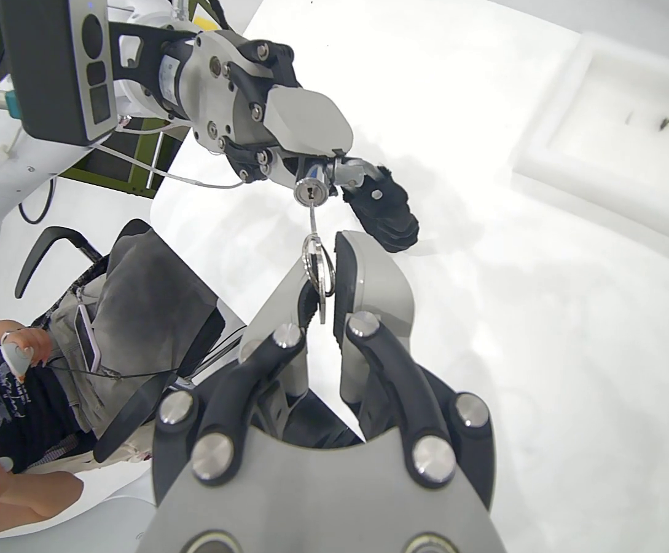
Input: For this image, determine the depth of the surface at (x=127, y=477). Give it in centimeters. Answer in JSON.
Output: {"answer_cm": 142.1}
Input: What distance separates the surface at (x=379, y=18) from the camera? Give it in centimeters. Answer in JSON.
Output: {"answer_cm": 40.8}
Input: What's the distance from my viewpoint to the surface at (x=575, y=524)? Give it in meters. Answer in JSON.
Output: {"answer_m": 0.325}
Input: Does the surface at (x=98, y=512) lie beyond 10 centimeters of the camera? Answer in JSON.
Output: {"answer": true}
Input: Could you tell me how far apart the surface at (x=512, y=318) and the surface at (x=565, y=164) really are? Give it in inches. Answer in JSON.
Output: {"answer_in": 7.4}
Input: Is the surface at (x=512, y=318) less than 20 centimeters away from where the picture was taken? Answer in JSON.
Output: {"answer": false}
